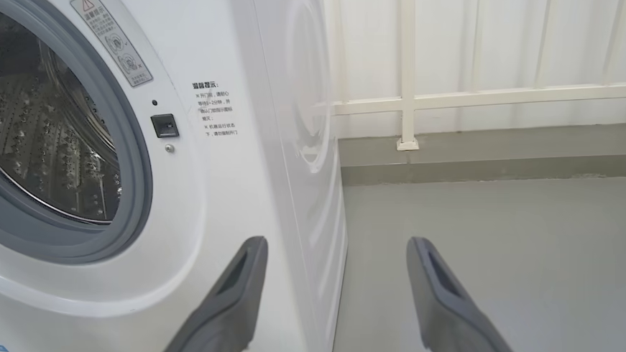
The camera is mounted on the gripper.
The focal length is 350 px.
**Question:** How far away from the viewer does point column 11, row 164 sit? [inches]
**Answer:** ~20.2in

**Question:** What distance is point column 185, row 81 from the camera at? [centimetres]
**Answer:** ~28.7cm

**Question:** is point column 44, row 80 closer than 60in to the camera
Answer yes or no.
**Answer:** yes

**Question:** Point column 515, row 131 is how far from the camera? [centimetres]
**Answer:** ~117.7cm

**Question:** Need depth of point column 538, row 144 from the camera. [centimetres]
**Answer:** ~106.5cm

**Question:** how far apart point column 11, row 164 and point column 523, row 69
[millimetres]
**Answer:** ~1208mm

